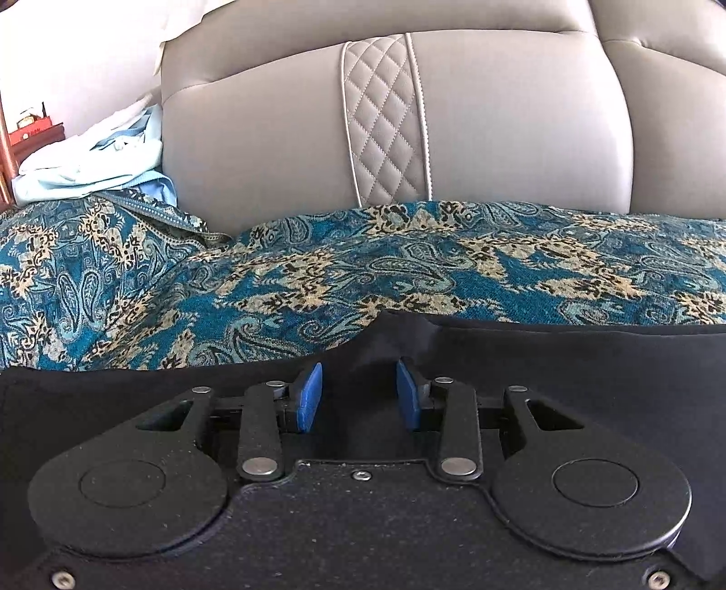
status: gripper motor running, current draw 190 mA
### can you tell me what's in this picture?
a black gripper with blue fingertips is in front of dark fabric laid on a blue paisley cover, with a padded grey headboard behind and some folded pale blue cloth off to the left.

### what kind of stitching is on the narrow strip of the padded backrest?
it has a quilted diamond pattern.

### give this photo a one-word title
bedding

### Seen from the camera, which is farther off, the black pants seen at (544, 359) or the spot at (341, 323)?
the spot at (341, 323)

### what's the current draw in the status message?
190 mA

